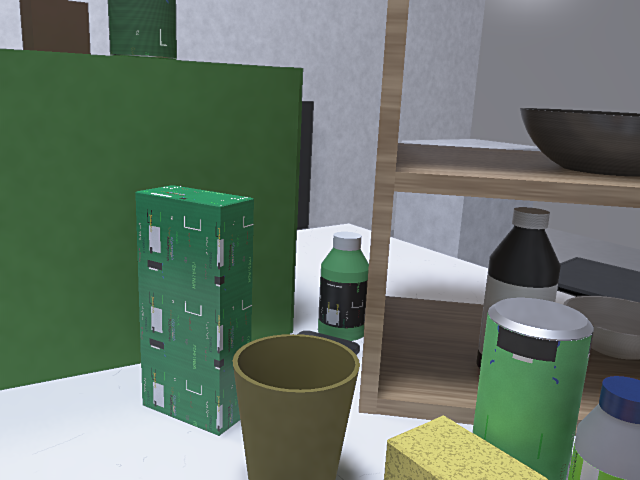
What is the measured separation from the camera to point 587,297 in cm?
64.0

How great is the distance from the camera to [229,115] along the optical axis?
537 millimetres

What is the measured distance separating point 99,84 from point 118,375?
9.99 inches

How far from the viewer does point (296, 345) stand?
406 millimetres

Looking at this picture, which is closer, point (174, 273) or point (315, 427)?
point (315, 427)

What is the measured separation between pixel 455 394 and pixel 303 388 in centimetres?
15.4

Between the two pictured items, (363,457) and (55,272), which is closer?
(363,457)

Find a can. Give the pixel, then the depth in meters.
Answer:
[533, 382], 0.366 meters

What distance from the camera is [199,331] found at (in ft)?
1.417

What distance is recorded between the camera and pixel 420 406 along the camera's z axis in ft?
1.570

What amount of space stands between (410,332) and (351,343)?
66 mm

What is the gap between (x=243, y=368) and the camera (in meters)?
0.380

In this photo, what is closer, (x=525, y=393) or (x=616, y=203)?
(x=525, y=393)

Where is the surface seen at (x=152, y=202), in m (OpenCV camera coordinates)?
(-0.123, -0.027, 0.429)

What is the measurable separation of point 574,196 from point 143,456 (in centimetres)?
36.0

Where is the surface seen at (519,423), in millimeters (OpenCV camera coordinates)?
(128, 118, 376)

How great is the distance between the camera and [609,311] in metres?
0.639

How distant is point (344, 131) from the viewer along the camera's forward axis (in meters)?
4.300

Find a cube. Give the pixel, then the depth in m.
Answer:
[55, 26], 0.545 m
